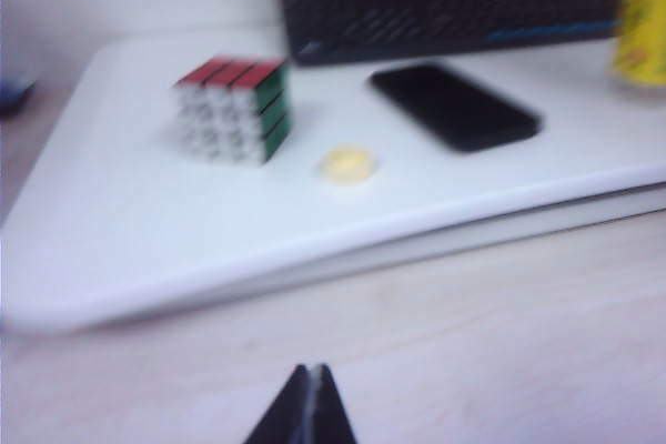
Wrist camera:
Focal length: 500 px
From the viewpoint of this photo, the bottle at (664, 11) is 37.5 cm away.
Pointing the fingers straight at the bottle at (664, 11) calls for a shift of 22.8 cm to the right and 0.6 cm up.
